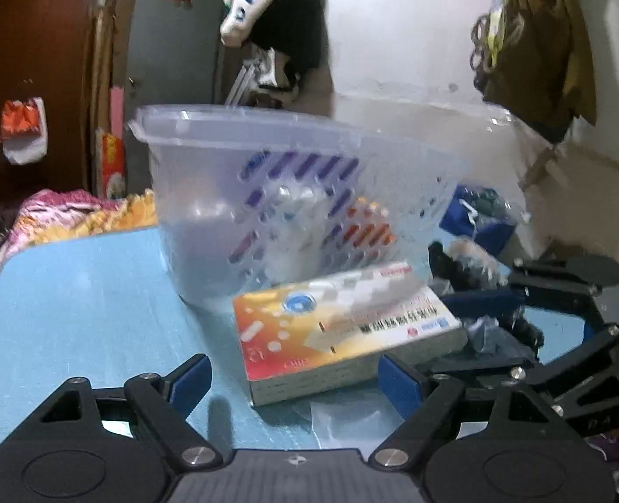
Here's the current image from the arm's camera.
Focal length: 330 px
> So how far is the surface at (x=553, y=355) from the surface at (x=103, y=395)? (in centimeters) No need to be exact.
34
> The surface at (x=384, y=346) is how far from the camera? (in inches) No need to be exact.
6
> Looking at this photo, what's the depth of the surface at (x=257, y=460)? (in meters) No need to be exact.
0.05
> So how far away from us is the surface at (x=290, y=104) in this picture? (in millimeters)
1527
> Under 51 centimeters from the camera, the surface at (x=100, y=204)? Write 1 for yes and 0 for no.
0
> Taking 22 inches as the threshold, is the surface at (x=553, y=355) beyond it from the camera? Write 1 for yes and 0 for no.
0
